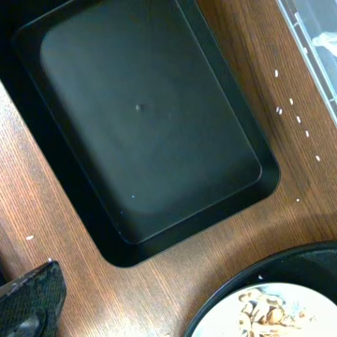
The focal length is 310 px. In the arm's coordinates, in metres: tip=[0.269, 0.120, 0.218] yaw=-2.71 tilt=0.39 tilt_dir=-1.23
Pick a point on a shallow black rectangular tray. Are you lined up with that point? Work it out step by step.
Shallow black rectangular tray: pixel (148, 140)
Where the gripper would land: (205, 187)
Error right in the picture ≈ -0.058 m
Error up in the picture ≈ 0.048 m
Picture right, in the arm's axes = (cos(yaw), sin(yaw)) = (cos(-2.71), sin(-2.71)) = (-0.908, -0.418)
Picture up, in the arm's axes = (-sin(yaw), cos(yaw)) = (0.418, -0.908)
Move = error right × picture right + error up × picture up = -0.058 × (-0.908, -0.418) + 0.048 × (0.418, -0.908) = (0.073, -0.019) m
Goal = tip + move = (0.269, 0.120) + (0.073, -0.019) = (0.342, 0.101) m
Length of the move = √(0.073² + (-0.019)²) = 0.075 m
Lined up (within 0.02 m)? 0.075 ≥ 0.02, so no
